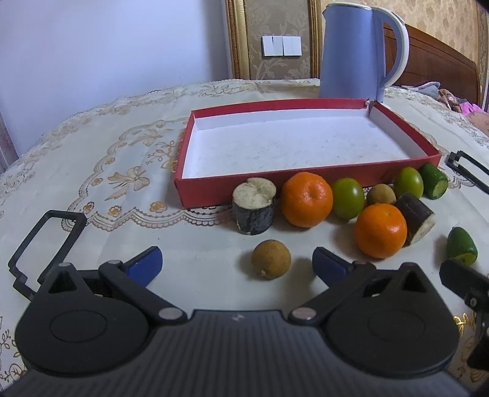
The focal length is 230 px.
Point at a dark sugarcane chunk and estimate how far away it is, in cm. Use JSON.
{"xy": [253, 197], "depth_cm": 17.6}
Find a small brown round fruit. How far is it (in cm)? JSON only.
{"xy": [270, 256], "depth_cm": 14.2}
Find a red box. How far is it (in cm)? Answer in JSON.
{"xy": [335, 140], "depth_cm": 29.3}
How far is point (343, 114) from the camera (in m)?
0.35
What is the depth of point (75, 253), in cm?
17.2
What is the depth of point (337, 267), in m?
0.10
